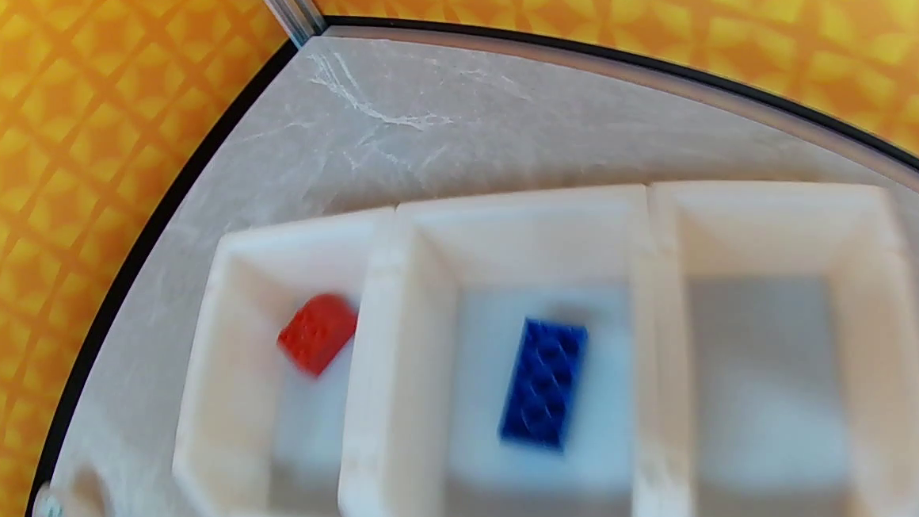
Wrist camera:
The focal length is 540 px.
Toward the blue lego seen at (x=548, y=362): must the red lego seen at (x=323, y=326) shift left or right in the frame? Right
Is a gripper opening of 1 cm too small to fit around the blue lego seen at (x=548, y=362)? Yes
